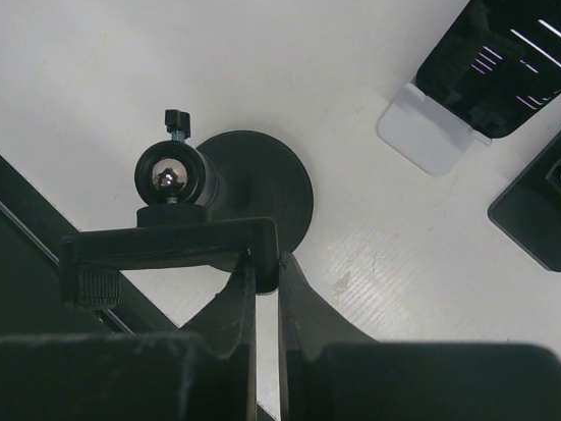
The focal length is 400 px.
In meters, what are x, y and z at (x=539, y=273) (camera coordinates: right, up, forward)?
(0.197, -0.048, 0.304)

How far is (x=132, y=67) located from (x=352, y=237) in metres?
0.230

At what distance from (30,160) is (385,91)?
303 mm

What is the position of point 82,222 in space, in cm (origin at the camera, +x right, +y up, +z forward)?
(-16.6, -1.0, 32.9)

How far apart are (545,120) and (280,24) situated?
0.220 m

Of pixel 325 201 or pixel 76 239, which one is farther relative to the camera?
pixel 325 201

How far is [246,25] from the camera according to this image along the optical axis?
0.326m

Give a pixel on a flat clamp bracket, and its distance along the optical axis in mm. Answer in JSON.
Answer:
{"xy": [170, 252], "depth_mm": 134}

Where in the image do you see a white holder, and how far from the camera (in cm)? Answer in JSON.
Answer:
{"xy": [424, 129], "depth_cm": 30.9}

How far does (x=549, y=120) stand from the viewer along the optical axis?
308 mm

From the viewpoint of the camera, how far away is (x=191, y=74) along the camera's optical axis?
32.7 cm

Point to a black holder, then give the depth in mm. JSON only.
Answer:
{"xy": [556, 215], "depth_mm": 299}

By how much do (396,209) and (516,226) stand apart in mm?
89

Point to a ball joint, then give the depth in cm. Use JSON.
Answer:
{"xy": [171, 178], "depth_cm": 14.6}

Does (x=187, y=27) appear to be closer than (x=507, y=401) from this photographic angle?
No

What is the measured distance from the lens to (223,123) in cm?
32.4

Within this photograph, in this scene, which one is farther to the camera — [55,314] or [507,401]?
[55,314]

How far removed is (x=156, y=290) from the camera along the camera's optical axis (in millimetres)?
323

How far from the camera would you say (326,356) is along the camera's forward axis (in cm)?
3.5

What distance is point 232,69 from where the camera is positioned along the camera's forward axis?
1.066 ft

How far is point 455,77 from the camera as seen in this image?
246 mm
